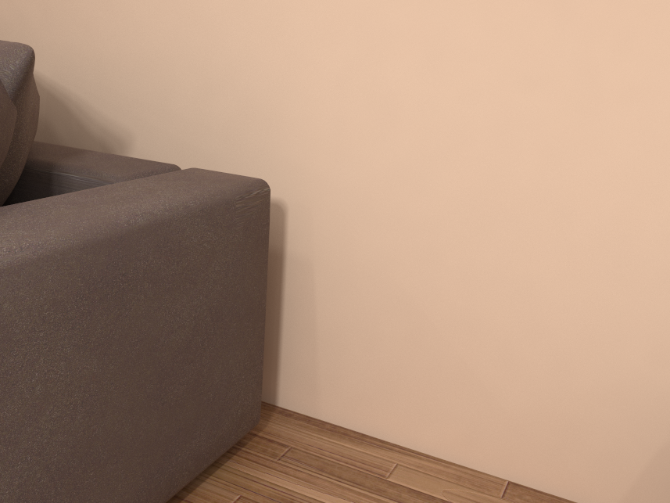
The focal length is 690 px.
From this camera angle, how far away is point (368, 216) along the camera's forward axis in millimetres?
1875

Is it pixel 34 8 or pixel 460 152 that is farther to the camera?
pixel 34 8

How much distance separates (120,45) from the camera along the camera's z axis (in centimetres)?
211

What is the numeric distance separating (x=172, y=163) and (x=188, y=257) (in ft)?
2.43

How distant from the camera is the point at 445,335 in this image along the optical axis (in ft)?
6.10

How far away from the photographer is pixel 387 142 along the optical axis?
1804 millimetres

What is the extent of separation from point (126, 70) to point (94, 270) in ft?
3.60

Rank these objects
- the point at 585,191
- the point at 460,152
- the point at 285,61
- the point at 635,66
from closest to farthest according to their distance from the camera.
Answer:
the point at 635,66 < the point at 585,191 < the point at 460,152 < the point at 285,61

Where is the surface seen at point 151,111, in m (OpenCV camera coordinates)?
(-0.56, -0.43, 2.11)

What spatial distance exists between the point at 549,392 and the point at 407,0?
3.41ft

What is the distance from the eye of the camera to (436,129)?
174 cm

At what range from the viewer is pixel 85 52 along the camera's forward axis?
2.17 metres

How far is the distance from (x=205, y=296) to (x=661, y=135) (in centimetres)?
106

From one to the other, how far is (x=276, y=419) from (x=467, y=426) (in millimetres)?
571

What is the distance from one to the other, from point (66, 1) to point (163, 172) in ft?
2.64

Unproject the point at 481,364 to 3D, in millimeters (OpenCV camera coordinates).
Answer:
(384, 296, 1833)

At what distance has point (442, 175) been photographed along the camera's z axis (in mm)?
1760

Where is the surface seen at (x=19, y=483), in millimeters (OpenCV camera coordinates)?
(-528, 387, 1148)

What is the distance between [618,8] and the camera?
151 centimetres

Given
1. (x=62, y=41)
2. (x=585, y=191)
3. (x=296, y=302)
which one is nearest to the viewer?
(x=585, y=191)

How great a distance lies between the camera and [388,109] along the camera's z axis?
1.78 meters

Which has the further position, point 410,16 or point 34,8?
point 34,8

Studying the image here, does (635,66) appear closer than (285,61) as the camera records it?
Yes
